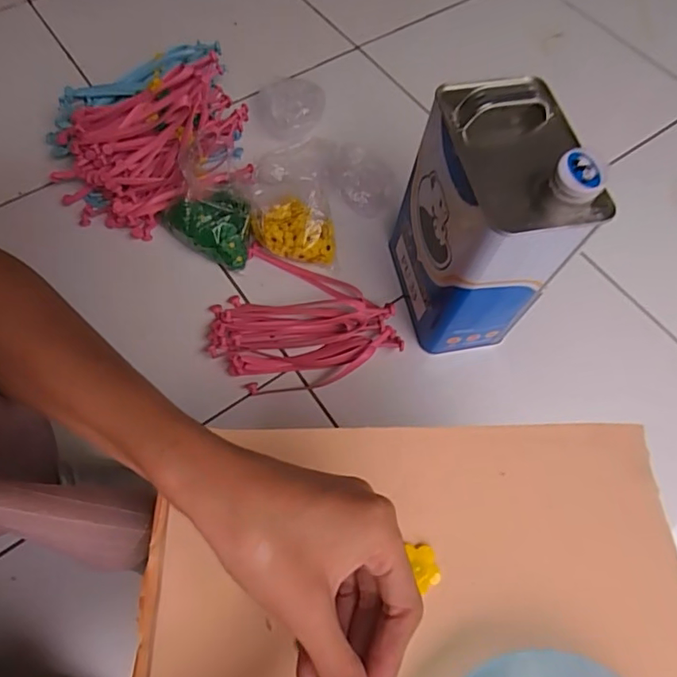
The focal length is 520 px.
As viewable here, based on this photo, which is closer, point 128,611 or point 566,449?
point 566,449

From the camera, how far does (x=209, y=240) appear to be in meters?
0.602

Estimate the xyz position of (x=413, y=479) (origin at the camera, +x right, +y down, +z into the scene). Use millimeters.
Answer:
(42, 80, 314)

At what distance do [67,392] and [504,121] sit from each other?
0.425 meters

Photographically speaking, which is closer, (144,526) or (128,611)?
(144,526)

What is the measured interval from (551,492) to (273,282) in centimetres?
39.6

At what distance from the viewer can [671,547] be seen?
1.019ft

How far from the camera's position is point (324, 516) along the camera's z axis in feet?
0.706

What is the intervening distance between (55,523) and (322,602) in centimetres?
12.7

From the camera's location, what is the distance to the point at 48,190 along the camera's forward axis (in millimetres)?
630

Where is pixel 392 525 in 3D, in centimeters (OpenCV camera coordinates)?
(2.1, 7.6, 22.5)

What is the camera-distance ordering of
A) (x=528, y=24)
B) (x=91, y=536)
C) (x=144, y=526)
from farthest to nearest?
1. (x=528, y=24)
2. (x=144, y=526)
3. (x=91, y=536)

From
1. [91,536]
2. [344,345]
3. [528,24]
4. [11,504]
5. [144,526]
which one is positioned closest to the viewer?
[11,504]

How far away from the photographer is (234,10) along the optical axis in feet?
2.948

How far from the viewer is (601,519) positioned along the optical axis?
1.043ft

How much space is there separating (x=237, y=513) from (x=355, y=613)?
0.274 feet

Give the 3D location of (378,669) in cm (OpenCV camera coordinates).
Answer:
(1.5, 13.2, 22.2)

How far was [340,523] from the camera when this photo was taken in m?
0.217

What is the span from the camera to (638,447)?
0.328 meters

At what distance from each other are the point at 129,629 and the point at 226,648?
0.855 ft

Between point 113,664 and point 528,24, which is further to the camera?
point 528,24

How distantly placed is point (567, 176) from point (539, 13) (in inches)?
25.12

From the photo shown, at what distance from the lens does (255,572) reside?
0.661 feet
